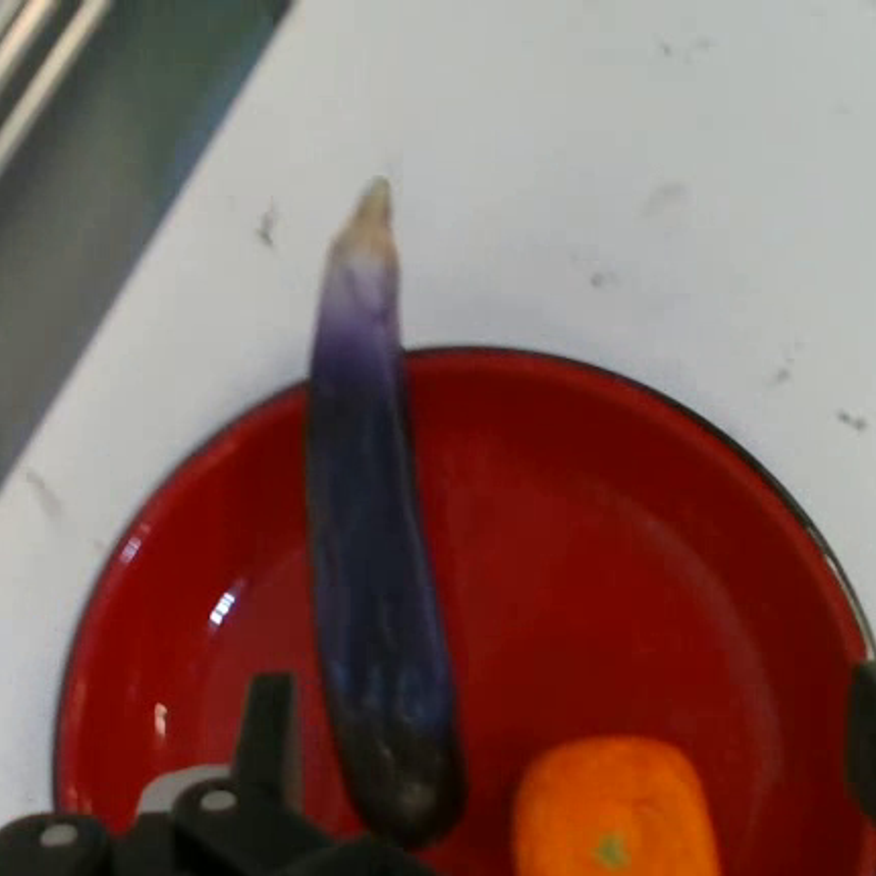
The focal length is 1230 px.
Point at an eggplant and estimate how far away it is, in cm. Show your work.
Pixel: (377, 553)
Edges: (308, 525), (421, 510)
Apparent size = sqrt((421 - 308)^2 + (525 - 510)^2) = 114 px
Real size ≈ 3.4 cm
Distance = focal length * real size / apparent size = 1230 * 3.4 / 114 = 36.7 cm
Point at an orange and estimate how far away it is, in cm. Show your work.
Pixel: (614, 822)
Edges: (511, 819), (711, 817)
Apparent size = sqrt((711 - 511)^2 + (819 - 817)^2) = 200 px
Real size ≈ 5.3 cm
Distance = focal length * real size / apparent size = 1230 * 5.3 / 200 = 32.6 cm
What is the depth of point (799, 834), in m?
0.35
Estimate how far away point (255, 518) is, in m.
0.41
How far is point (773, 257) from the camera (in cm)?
41.8
